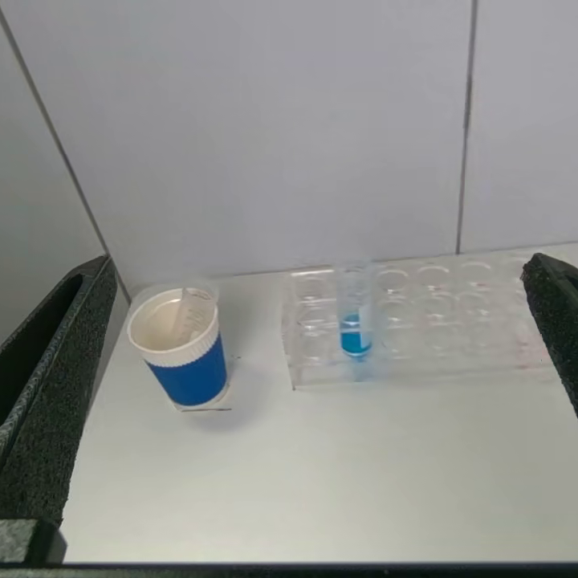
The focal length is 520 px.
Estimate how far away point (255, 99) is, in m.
0.487
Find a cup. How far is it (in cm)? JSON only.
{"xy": [186, 364], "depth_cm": 43.7}
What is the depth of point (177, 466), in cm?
44.7
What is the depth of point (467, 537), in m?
0.361
